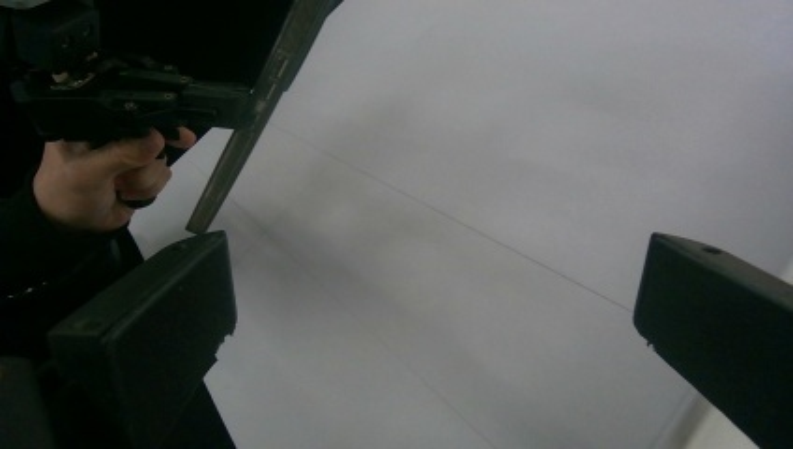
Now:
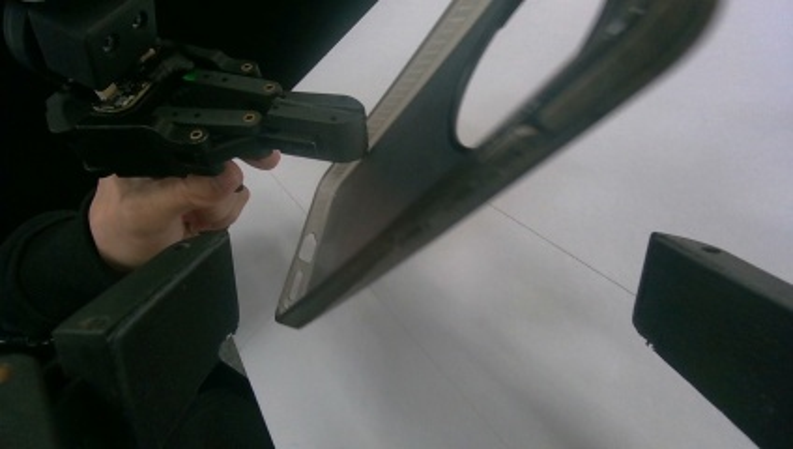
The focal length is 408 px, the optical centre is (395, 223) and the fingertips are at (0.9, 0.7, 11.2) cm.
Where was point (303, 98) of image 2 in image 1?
[208, 84]
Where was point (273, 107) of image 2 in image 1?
[186, 89]
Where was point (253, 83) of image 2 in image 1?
[172, 77]
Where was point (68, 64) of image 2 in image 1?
[34, 54]
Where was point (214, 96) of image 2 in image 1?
[142, 83]
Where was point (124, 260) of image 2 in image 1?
[63, 217]
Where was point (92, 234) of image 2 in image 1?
[36, 198]
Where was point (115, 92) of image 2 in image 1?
[67, 78]
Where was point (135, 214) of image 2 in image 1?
[77, 172]
